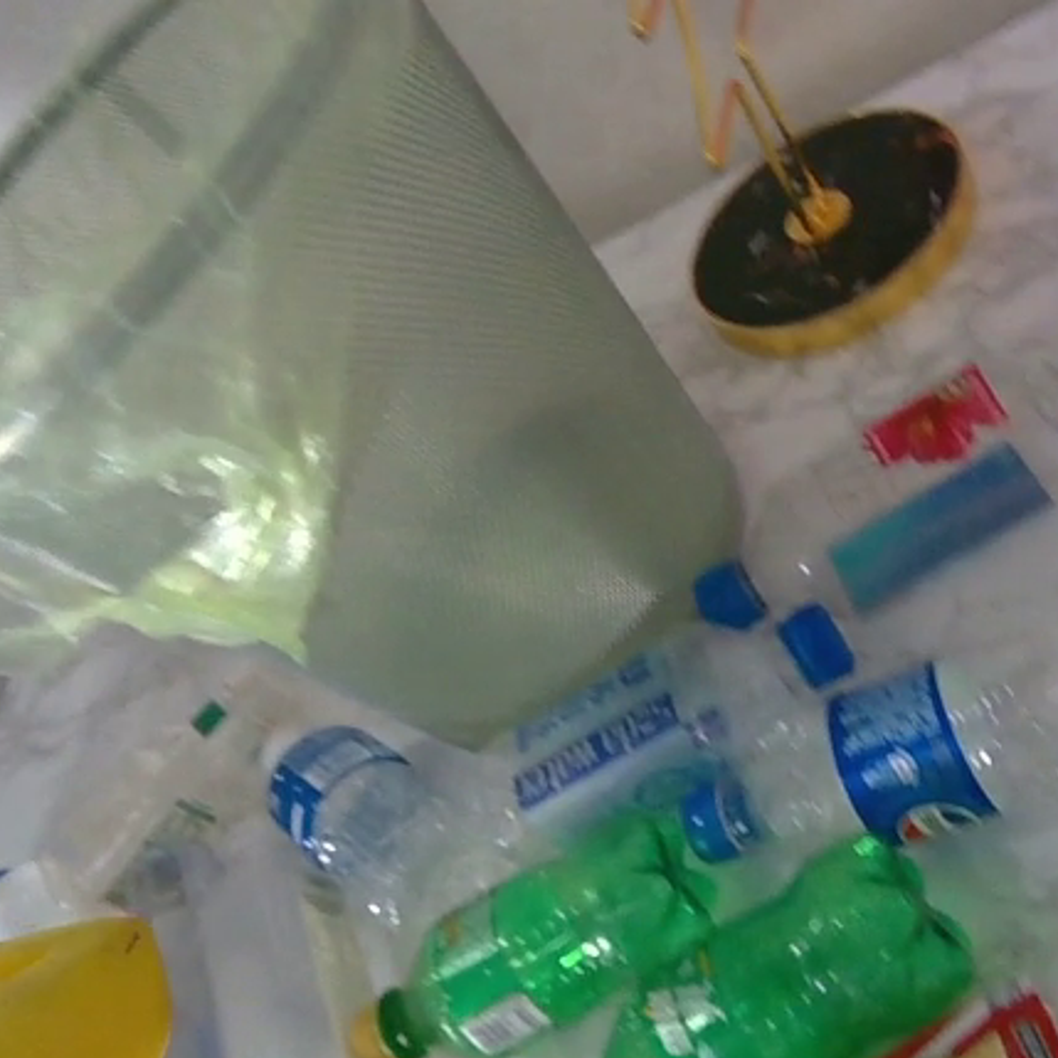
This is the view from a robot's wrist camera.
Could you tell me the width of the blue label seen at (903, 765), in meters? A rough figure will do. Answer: Roughly 0.04 m.
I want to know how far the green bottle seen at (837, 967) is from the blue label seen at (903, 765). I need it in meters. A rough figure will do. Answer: It's about 0.07 m.
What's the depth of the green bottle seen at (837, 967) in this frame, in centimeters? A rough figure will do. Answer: It's about 30 cm away.
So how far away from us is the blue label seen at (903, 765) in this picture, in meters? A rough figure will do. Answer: Roughly 0.31 m.
